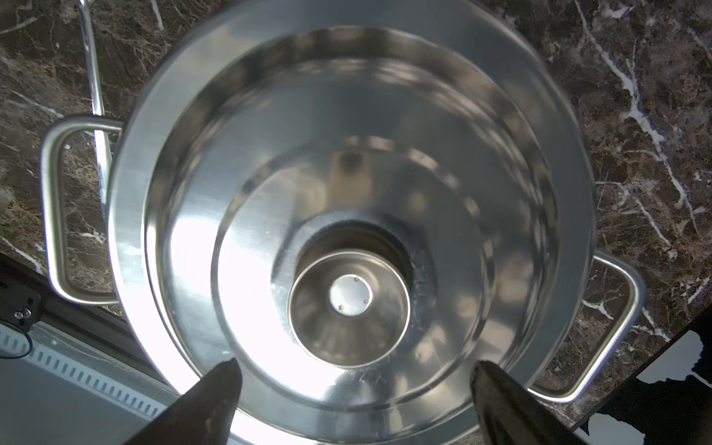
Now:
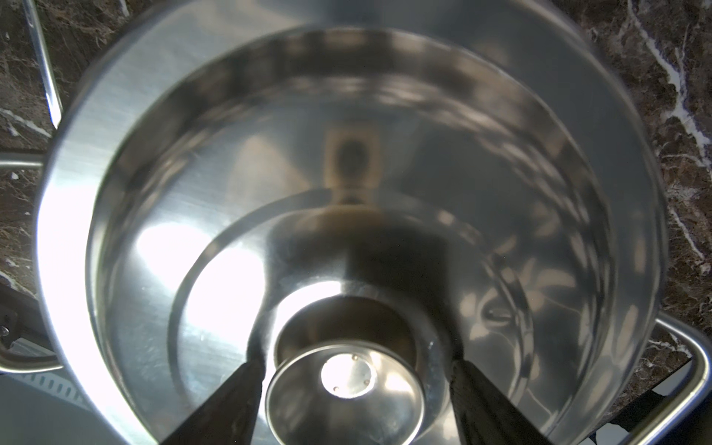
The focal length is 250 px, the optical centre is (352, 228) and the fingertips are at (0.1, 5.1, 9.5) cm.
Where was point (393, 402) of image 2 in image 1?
[385, 308]
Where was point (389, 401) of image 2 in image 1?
[382, 307]
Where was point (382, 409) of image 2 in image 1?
[377, 317]
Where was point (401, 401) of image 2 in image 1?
[391, 305]
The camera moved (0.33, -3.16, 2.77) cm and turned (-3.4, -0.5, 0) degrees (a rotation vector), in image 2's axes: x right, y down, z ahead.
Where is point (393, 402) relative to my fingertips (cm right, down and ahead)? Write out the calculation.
In image 1: (385, 308)
Lens distortion: small
With the camera's turn undone = (385, 308) rotated by (3.4, 0.5, 0) degrees = (387, 292)
Disparity in y = 292 − 402 = -110 px
Pixels from centre = 292 − 228 = 64 px
Depth = (focal length × move down − pixels from centre × move ahead) ÷ disparity = (250 × (-3.16) − 64 × 2.77) ÷ (-110) = (-790 − 177.28) ÷ (-110) = -967.28 ÷ (-110) = 8.8 cm
Right of the camera ≈ 1.4 cm
Down from the camera ≈ 5.7 cm
From the fingertips = (right, down, depth) − fingertips = (1.4, 5.7, 8.8) − (0.1, 5.1, 9.5) = (1.3, 0.6, -0.7) cm
Between the fingers? yes
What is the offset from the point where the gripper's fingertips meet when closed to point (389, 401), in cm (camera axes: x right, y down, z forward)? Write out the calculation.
In image 1: (382, 307)
Lens distortion: small
With the camera's turn undone = (382, 307) rotated by (3.4, 0.5, 0) degrees = (384, 291)
Disparity in y = 291 − 401 = -110 px
Pixels from centre = 291 − 228 = 63 px
Depth = (focal length × move down − pixels from centre × move ahead) ÷ disparity = (250 × (-3.16) − 63 × 2.77) ÷ (-110) = (-790 − 174.51) ÷ (-110) = -964.51 ÷ (-110) = 8.8 cm
Right of the camera ≈ 1.3 cm
Down from the camera ≈ 5.6 cm
From the fingertips = (right, down, depth) − fingertips = (1.3, 5.6, 8.8) − (0.1, 5.1, 9.5) = (1.2, 0.5, -0.7) cm
Between the fingers? yes
